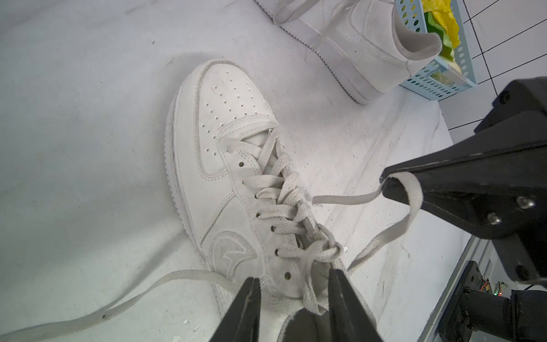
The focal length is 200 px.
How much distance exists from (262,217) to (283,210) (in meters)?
0.01

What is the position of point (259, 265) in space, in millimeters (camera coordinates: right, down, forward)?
(-8, 54, 123)

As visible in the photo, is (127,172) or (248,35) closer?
(127,172)

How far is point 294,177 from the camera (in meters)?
0.14

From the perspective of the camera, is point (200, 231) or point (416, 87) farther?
point (416, 87)

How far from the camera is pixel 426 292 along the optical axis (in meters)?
0.33

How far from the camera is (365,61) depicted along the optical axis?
26.0 cm

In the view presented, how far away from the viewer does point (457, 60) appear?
1.363ft

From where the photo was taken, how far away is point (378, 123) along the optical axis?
347 mm

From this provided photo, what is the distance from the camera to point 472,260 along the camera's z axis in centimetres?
41.2

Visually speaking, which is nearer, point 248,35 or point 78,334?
point 78,334

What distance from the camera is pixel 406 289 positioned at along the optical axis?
31.1 centimetres

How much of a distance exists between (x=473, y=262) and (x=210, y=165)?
21.96 inches

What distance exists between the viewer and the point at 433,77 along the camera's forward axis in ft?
1.16

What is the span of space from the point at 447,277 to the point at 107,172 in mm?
551

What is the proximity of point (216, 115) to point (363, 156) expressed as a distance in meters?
0.24

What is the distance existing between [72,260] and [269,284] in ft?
0.46

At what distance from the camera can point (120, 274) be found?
156mm

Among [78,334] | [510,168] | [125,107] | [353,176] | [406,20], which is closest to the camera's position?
[510,168]

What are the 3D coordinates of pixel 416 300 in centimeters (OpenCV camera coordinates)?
(23.6, 20.0, 31.7)

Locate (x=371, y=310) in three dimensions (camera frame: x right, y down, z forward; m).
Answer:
(0.134, 0.179, 0.268)

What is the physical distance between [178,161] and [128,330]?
12.2 cm

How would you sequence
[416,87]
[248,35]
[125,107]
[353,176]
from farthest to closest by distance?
[416,87] → [353,176] → [248,35] → [125,107]
